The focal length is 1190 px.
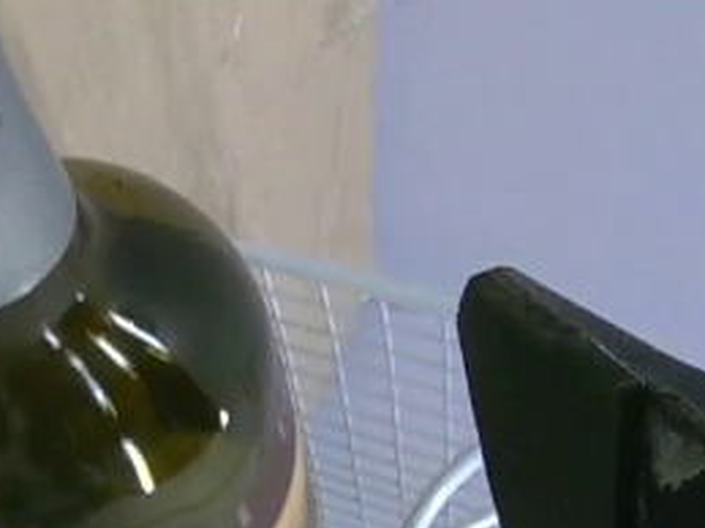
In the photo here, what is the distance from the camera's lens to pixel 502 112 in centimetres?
56.9

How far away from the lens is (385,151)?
61.0cm

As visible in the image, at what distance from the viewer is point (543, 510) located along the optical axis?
0.427ft

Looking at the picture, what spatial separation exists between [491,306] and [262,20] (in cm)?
26.6

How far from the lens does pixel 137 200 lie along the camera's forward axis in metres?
0.183

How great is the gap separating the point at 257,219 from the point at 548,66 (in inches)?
6.72

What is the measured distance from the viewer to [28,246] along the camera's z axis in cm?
15.3

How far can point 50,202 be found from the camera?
15.4cm

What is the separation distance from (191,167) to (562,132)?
25.1 centimetres

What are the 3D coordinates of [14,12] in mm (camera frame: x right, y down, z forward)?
(-72, -54, 242)

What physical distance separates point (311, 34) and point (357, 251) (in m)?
0.195

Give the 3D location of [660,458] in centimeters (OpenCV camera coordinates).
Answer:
(2.4, 1.5, 10.3)

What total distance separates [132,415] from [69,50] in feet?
0.399

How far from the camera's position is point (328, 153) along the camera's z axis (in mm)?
517

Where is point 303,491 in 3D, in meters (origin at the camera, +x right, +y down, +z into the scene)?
(-0.011, 0.044, 0.236)

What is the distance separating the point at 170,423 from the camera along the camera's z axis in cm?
18.2

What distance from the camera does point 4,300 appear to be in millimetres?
155
